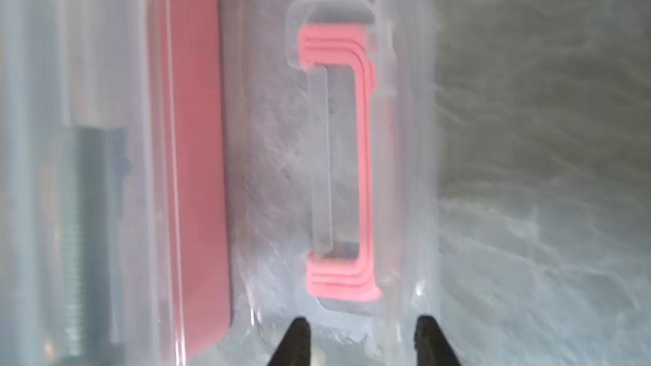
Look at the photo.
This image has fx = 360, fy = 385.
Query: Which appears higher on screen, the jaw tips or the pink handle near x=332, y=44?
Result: The pink handle near x=332, y=44
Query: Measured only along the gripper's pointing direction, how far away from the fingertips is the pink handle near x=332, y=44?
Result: 124 millimetres
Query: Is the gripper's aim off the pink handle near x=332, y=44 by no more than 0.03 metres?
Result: No
